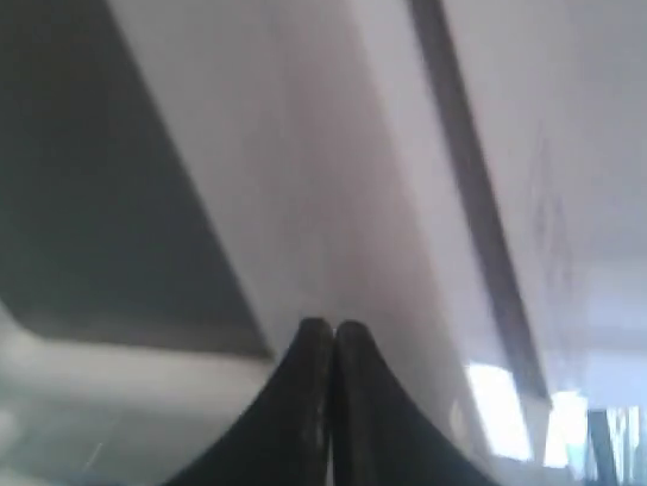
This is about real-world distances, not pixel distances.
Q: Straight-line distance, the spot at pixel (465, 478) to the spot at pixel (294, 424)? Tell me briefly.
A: Looks like 0.023 m.
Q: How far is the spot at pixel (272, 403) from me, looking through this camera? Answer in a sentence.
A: I'd estimate 0.086 m.
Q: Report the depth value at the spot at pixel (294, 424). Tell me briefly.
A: 0.080 m.
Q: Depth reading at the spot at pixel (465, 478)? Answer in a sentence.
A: It's 0.070 m away.
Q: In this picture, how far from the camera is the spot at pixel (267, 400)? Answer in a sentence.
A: The spot at pixel (267, 400) sits about 0.086 m away.
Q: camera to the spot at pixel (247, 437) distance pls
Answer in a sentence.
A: I'd say 0.077 m.
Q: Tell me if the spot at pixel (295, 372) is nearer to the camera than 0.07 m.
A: No.
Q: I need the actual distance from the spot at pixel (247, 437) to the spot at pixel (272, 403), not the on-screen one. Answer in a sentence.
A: I'd say 0.009 m.
